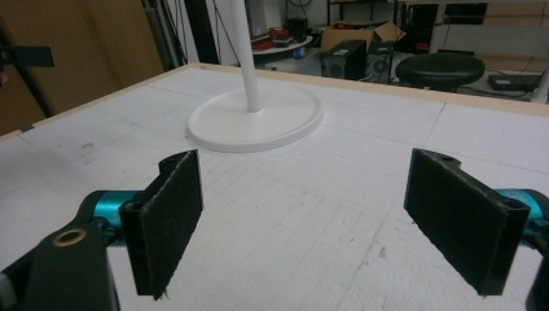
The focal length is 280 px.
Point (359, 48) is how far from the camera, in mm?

Somewhere near 1752 mm.

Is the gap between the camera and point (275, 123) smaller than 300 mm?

no

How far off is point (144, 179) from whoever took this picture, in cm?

33.5 cm.

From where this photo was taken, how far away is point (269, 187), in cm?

About 29.5 cm.

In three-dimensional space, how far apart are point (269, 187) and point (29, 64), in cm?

Around 31.5 cm, point to point.

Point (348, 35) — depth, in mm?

About 2552 mm from the camera.

